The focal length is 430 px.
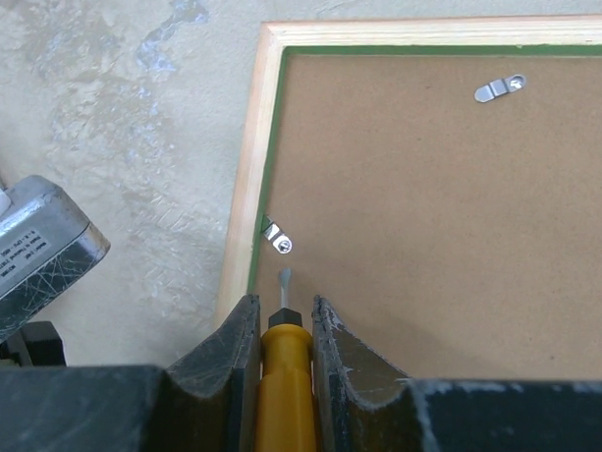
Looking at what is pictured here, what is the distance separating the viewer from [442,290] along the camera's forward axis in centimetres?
19.9

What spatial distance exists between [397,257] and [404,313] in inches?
1.06

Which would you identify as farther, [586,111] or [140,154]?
[140,154]

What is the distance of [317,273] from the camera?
21.7 centimetres

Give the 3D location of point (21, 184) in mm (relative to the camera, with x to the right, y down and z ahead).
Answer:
(-76, -11, 114)

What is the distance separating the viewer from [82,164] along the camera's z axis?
262 mm

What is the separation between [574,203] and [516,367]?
7.9cm

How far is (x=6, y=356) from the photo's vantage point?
14.4cm

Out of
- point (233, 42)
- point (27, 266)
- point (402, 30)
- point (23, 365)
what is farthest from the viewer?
point (233, 42)

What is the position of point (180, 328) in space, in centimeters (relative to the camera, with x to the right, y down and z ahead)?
(-6.6, 5.6, 23.1)

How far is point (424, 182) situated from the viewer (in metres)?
0.213

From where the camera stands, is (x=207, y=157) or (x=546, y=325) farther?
(x=207, y=157)

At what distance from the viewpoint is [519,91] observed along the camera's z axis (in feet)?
0.690

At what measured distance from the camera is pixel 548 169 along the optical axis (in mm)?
200

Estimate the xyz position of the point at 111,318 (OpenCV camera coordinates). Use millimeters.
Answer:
(-109, 53, 241)

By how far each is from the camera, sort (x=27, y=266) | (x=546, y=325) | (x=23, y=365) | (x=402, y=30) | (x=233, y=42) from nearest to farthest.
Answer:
(x=27, y=266), (x=23, y=365), (x=546, y=325), (x=402, y=30), (x=233, y=42)

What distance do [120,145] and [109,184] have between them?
2.4cm

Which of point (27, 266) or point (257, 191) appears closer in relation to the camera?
point (27, 266)

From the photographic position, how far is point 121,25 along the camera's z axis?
0.896 feet

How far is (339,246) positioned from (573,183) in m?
0.112

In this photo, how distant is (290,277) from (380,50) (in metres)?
0.131

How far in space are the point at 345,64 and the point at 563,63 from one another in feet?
0.351

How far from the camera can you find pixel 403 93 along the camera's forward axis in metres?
0.224
